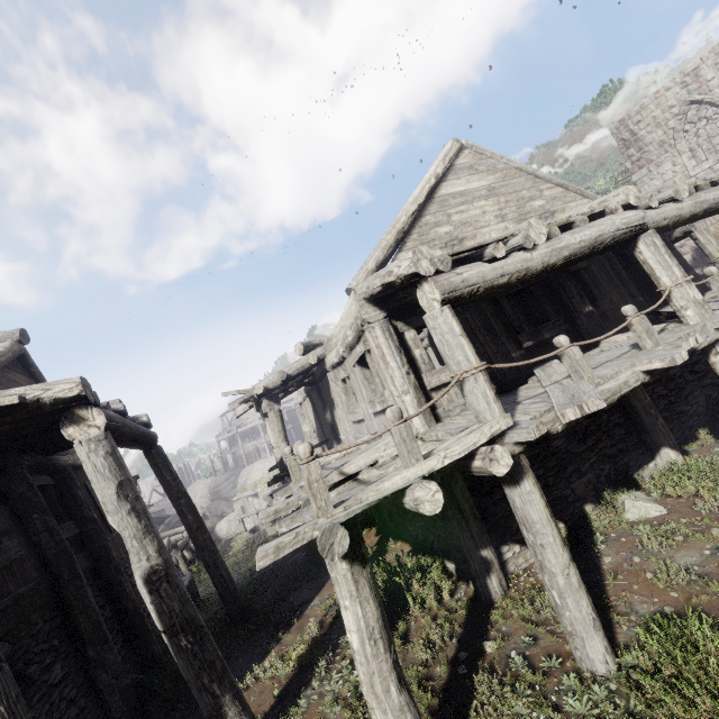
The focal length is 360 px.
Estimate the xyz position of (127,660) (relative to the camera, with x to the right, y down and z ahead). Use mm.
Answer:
(-4875, 6315, 7555)

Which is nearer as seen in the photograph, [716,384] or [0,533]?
[0,533]

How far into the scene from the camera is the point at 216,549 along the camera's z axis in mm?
9078

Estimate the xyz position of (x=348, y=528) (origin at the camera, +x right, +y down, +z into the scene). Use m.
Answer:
(-0.11, 1.77, 3.76)

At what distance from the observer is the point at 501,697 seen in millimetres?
4207

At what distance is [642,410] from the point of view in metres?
7.62

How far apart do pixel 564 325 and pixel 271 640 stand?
8.99 m

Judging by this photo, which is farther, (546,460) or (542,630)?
(546,460)

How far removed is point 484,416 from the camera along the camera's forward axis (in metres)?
4.57

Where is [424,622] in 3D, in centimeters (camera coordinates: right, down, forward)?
(107, 438, 598)

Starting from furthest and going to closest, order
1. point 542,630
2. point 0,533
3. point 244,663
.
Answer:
point 244,663
point 0,533
point 542,630

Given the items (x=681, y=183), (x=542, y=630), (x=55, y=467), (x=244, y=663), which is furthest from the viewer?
(x=55, y=467)

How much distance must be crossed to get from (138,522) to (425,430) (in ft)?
14.8

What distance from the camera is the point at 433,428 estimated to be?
20.4 ft

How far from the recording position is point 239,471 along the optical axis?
4775 cm

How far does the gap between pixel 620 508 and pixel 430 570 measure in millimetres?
3676

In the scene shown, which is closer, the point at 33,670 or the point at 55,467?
the point at 33,670

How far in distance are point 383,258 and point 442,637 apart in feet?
22.6

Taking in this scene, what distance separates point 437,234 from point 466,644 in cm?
779

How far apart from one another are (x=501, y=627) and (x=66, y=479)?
9606 millimetres

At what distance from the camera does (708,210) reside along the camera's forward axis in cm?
731

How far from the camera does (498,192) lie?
30.1ft

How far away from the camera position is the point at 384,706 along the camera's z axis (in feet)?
11.1
